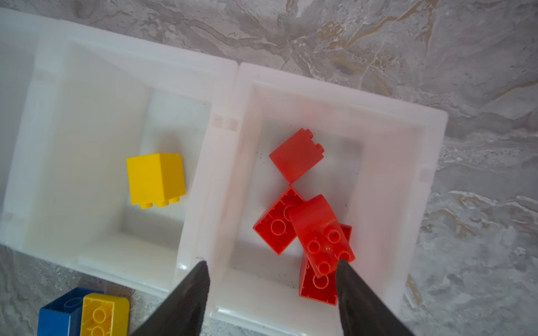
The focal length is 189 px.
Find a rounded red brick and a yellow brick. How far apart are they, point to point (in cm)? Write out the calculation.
Rounded red brick: at (318, 230), depth: about 14.1 cm
Yellow brick: at (156, 178), depth: about 15.9 cm
Difference in the image plane: about 13.7 cm
Depth difference = 15.9 - 14.1 = 1.8 cm
Distance = sqrt(difference in the image plane^2 + depth difference^2) = sqrt(13.7^2 + 1.8^2) = 13.8 cm
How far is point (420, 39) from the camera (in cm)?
18.0
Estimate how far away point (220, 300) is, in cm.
14.7
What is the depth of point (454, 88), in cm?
17.7
